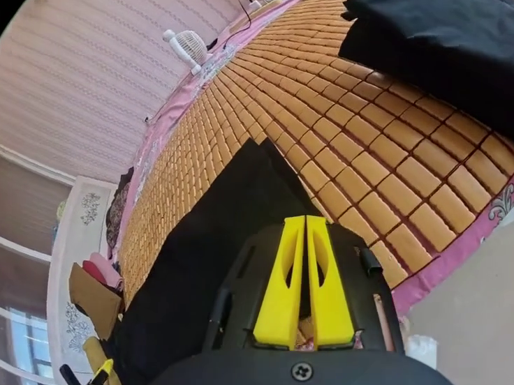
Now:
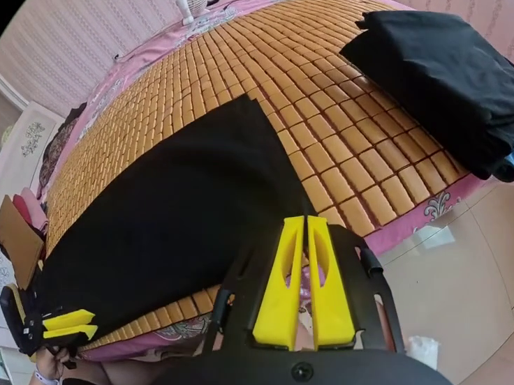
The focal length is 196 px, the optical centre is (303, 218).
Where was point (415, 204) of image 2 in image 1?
[476, 214]
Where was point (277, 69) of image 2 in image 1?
[286, 94]
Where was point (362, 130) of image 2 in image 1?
[392, 137]
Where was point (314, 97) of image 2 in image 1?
[331, 114]
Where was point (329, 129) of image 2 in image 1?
[355, 147]
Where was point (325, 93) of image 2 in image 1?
[341, 105]
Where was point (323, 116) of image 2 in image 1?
[345, 133]
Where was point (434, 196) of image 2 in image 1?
[496, 195]
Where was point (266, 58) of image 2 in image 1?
[274, 87]
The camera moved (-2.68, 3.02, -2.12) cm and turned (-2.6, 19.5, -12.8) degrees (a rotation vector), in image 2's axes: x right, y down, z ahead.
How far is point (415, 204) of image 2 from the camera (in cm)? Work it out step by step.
In image 1: (476, 214)
Lens distortion: too large to triangulate
Depth by eye ≈ 18.0 cm
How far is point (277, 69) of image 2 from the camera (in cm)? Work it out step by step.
In image 1: (286, 94)
Lens distortion: too large to triangulate
Depth by eye ≈ 27.5 cm
